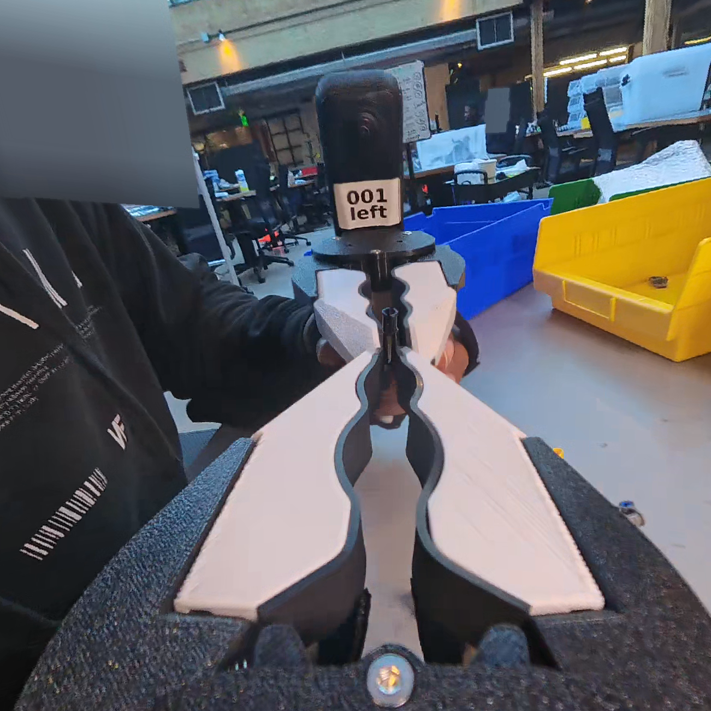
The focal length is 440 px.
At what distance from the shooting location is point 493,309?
0.551 meters

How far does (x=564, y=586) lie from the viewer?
2.38 inches

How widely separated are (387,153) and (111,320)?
218 millimetres

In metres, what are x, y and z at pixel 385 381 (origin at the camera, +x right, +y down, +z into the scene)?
(0.013, 0.011, 0.170)

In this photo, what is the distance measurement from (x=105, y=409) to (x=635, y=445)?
0.328 m

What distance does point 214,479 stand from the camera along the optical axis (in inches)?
3.37

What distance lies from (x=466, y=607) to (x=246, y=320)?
36.8 cm

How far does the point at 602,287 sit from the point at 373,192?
24.9cm

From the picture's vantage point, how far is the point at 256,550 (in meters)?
0.070

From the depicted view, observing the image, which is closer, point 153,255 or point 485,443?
point 485,443

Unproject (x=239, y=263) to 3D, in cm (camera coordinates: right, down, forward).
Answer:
(-116.2, -91.7, 477.1)

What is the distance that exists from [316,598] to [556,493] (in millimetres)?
46

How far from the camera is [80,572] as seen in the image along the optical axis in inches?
8.08

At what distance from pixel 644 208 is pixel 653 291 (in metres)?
0.097

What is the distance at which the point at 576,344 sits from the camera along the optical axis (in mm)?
417

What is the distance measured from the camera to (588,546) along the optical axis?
66 mm

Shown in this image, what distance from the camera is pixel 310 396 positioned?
109 millimetres

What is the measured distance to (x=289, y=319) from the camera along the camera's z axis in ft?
1.268

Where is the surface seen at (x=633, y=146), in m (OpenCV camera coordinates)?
(2.273, -1.685, 3.546)
